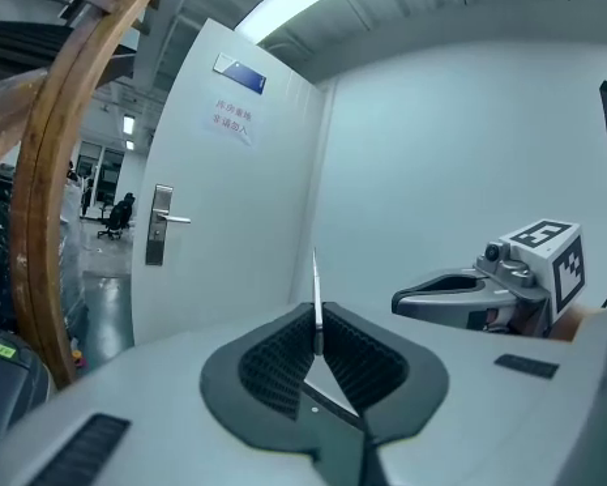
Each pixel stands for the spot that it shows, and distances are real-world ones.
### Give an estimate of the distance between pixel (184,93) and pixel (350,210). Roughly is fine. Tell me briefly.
The straight-line distance between pixel (184,93) and pixel (350,210) is 103 cm.

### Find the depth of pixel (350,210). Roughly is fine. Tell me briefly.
The camera sees pixel (350,210) at a depth of 108 cm.

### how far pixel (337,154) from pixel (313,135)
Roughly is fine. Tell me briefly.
The distance of pixel (337,154) from pixel (313,135) is about 25 cm.

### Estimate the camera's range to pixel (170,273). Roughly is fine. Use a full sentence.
The estimated depth of pixel (170,273) from the camera is 82 cm.

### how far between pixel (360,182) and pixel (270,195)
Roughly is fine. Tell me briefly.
The estimated distance from pixel (270,195) to pixel (360,182) is 52 cm.

